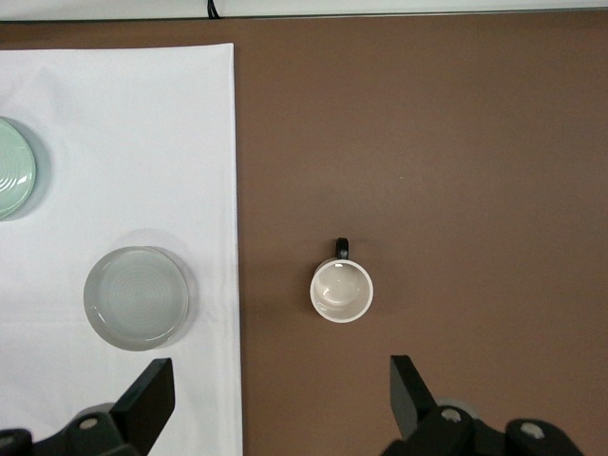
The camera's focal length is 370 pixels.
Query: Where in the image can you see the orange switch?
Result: not visible
